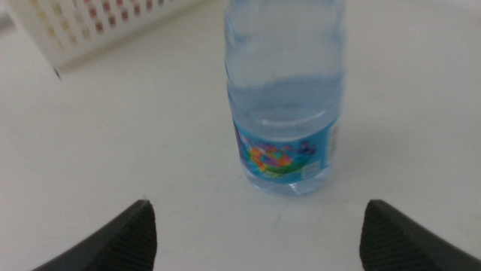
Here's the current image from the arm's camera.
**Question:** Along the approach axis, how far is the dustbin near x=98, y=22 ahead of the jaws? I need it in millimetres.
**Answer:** 288

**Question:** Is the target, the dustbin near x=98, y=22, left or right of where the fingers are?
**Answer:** left

